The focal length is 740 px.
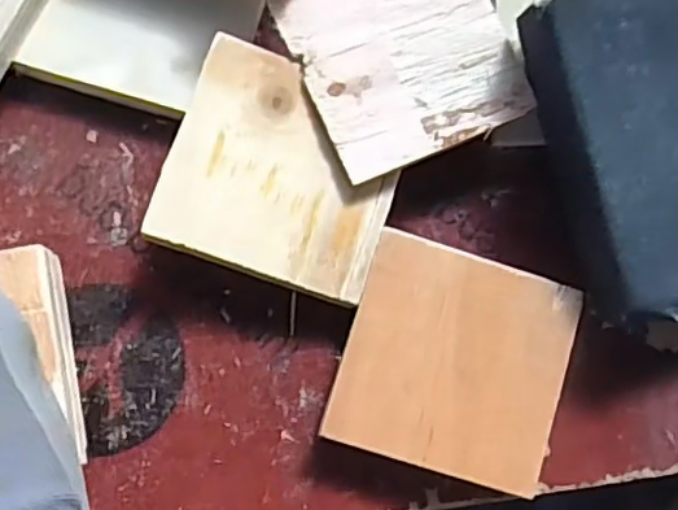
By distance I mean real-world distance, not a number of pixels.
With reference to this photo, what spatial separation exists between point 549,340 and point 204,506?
0.516ft

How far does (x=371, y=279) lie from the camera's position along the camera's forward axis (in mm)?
305

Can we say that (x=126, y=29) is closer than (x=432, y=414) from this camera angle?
No

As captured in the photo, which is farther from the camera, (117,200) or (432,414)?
(117,200)

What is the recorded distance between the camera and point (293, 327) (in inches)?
12.42

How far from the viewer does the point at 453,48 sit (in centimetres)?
32.0

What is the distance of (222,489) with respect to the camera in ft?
0.973

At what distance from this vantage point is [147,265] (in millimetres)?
318

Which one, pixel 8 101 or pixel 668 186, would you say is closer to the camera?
pixel 668 186

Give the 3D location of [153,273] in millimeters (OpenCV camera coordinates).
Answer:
(-77, 9, 318)

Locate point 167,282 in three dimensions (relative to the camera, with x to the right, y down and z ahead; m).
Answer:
(-0.071, 0.013, 0.317)

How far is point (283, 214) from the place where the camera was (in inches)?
11.98

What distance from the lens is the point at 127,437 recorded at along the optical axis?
11.81 inches

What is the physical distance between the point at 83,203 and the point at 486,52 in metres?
0.183

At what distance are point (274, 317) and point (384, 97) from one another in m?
0.103

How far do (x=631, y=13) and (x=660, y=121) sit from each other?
1.72 inches

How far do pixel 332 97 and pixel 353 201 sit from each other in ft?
0.140

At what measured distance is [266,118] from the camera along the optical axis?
1.015 ft

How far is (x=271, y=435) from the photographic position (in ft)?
0.996

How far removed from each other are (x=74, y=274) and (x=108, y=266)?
1.4cm

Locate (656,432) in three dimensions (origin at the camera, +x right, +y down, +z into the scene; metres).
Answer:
(0.140, 0.079, 0.310)
